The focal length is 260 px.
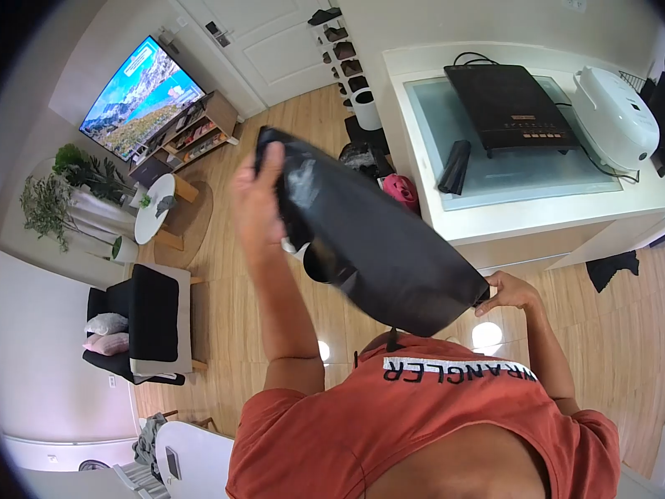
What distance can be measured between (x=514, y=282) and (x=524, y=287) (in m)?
0.02

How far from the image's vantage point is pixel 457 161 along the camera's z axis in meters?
0.49

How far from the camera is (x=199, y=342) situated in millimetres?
1725

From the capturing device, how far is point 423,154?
0.55m

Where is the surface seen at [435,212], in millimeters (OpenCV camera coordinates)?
(210, -78, 491)

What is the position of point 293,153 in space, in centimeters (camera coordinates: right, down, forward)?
(-4.0, -9.6, 24.1)

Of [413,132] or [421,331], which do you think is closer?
[421,331]

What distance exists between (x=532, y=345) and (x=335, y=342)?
1189mm

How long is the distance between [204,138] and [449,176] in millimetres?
2403

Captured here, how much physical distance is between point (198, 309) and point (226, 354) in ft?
1.48

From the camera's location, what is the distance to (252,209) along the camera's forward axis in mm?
236

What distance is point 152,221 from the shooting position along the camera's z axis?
1.74m

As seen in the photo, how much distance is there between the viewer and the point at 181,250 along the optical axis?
2.01 metres

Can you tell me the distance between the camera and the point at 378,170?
53.05 inches

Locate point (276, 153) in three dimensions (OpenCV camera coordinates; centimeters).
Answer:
(-5.6, -9.5, 23.7)

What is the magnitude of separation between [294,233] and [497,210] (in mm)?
402

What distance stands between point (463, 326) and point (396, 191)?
750mm

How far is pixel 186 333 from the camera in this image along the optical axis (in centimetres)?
150.5

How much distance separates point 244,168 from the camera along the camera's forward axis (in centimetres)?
24.2
